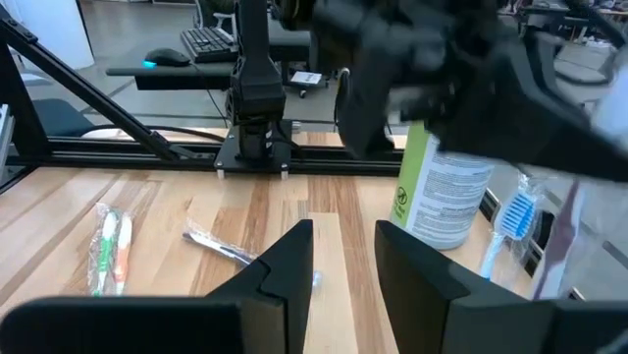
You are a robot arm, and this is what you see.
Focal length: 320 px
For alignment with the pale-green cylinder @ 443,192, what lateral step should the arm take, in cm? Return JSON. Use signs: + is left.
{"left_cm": -13.8}
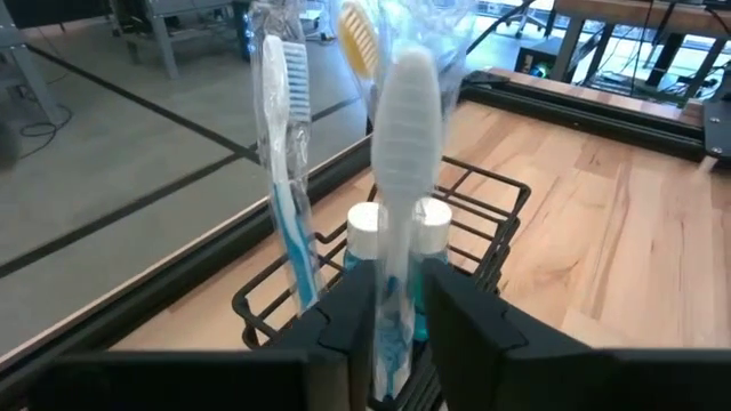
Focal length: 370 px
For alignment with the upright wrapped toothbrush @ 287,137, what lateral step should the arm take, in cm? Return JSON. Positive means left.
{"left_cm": 4.1}
